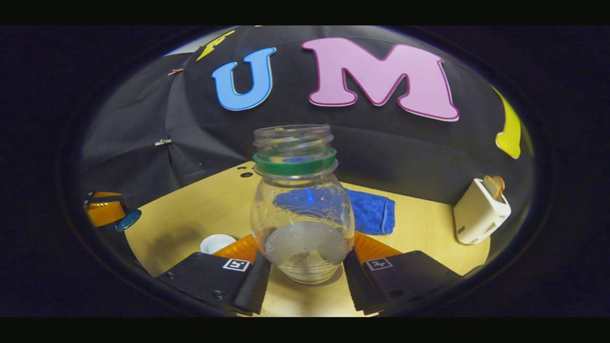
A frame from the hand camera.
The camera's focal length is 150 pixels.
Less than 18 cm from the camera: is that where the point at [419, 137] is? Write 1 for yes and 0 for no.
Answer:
0
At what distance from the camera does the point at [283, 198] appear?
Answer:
Depth: 7.6 cm.
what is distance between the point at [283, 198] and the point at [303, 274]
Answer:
My estimate is 7.4 cm.
